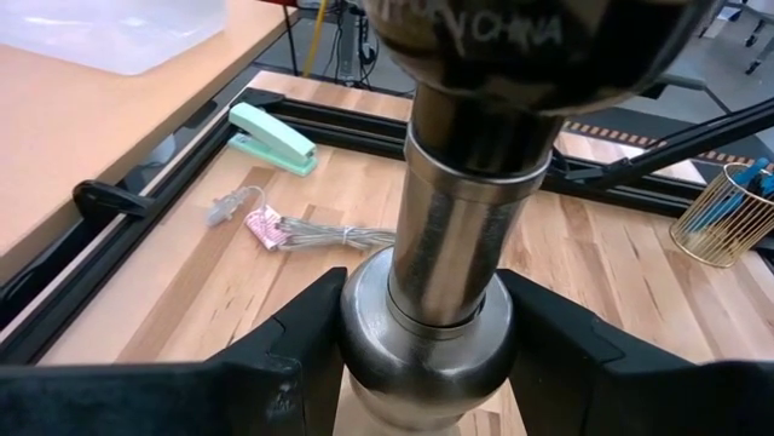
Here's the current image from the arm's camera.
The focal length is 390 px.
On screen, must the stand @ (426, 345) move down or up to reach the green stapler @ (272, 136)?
up

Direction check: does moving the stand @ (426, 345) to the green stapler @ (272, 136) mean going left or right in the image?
left

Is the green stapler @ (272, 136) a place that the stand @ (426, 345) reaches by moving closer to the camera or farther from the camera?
farther

